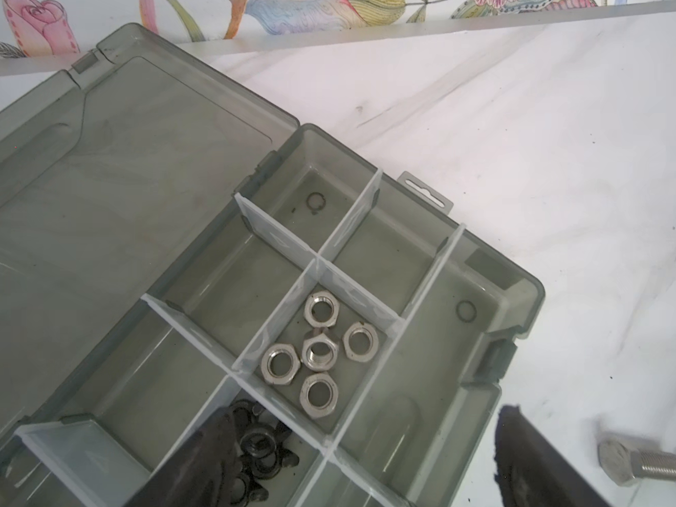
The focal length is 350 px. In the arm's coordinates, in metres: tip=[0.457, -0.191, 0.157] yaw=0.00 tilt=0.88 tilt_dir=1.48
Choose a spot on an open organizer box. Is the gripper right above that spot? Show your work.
Open organizer box: pixel (506, 304)
Where the gripper would land: (345, 412)
Offset right in the image ≈ 0.121 m
Offset up in the image ≈ 0.063 m
Image right, in the arm's axes = (cos(yaw), sin(yaw)) = (cos(0.00), sin(0.00)) = (1.000, 0.000)
Image up, in the arm's axes = (-sin(yaw), cos(yaw)) = (0.000, 1.000)
Move = offset right * image right + offset up * image up = 0.121 * (1.000, 0.000) + 0.063 * (0.000, 1.000) = (0.121, 0.063) m
New position = tip + move = (0.457, -0.191) + (0.121, 0.063) = (0.578, -0.128) m
Length of the move = sqrt(0.121^2 + 0.063^2) = 0.136 m
Lined up (within 0.02 m)? 0.136 >= 0.02, so no
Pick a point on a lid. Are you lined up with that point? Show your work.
Lid: pixel (40, 225)
Where the gripper would land: (345, 412)
Offset right in the image ≈ -0.218 m
Offset up in the image ≈ 0.114 m
Image right, in the arm's axes = (cos(yaw), sin(yaw)) = (cos(0.00), sin(0.00)) = (1.000, 0.000)
Image up, in the arm's axes = (-sin(yaw), cos(yaw)) = (0.000, 1.000)
Move = offset right * image right + offset up * image up = -0.218 * (1.000, 0.000) + 0.114 * (0.000, 1.000) = (-0.218, 0.114) m
New position = tip + move = (0.457, -0.191) + (-0.218, 0.114) = (0.239, -0.077) m
Length of the move = sqrt((-0.218)^2 + 0.114^2) = 0.246 m
Lined up (within 0.02 m)? 0.246 >= 0.02, so no
